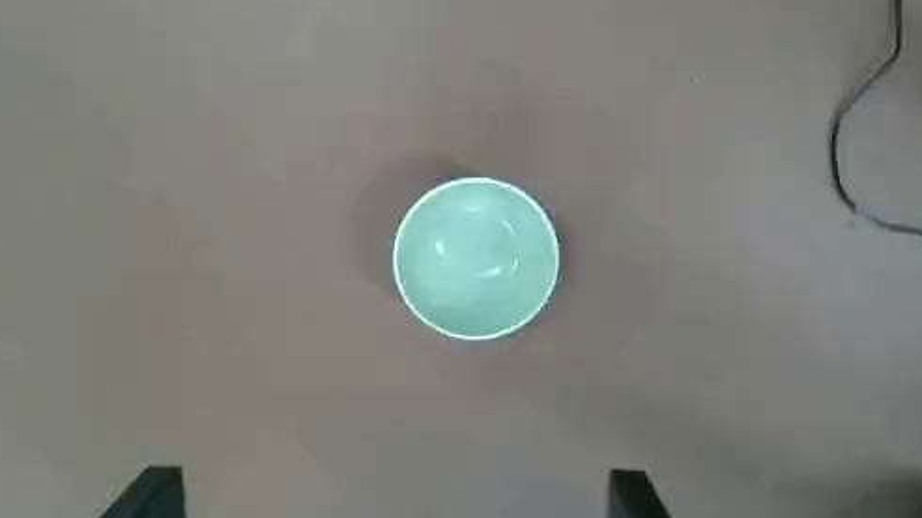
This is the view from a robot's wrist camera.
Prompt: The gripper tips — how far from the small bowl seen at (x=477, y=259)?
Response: Close to 41.6 centimetres.

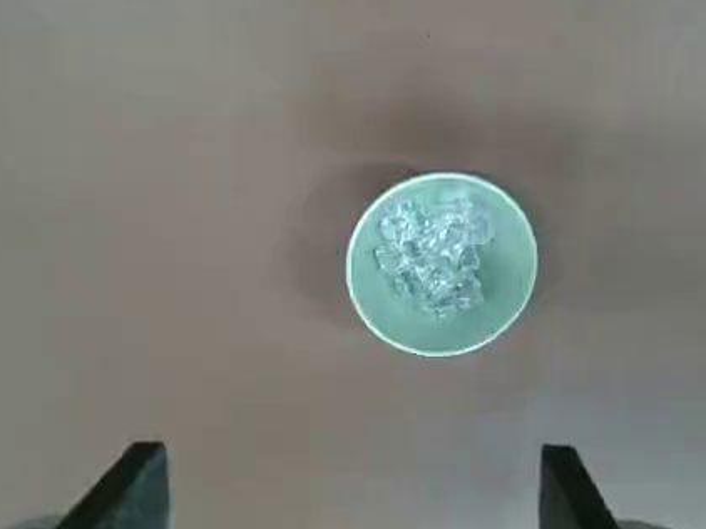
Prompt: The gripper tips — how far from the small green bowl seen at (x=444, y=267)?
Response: Close to 27.9 centimetres.

